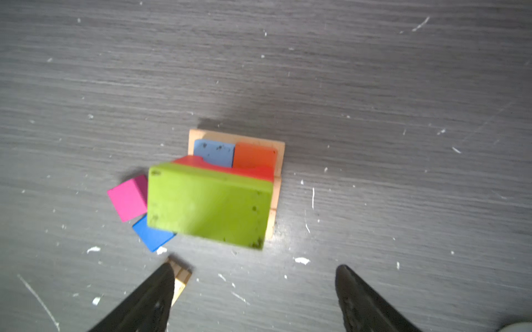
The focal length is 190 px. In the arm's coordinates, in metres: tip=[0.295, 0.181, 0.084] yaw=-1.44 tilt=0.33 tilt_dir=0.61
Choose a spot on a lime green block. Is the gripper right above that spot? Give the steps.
Lime green block: at (207, 204)
Where the gripper would land: (266, 220)
Error right in the image ≈ -0.022 m
Error up in the image ≈ 0.034 m
Image right, in the arm's axes = (cos(yaw), sin(yaw)) = (cos(-1.44), sin(-1.44)) = (0.130, -0.991)
Image up, in the arm's axes = (-sin(yaw), cos(yaw)) = (0.991, 0.130)
Move = error right × image right + error up × image up = -0.022 × (0.130, -0.991) + 0.034 × (0.991, 0.130) = (0.031, 0.026) m
Target = tip + move = (0.295, 0.181) + (0.031, 0.026) = (0.326, 0.207) m
Length of the move = √(0.031² + 0.026²) = 0.040 m
Lined up (within 0.02 m)? 0.040 ≥ 0.02, so no
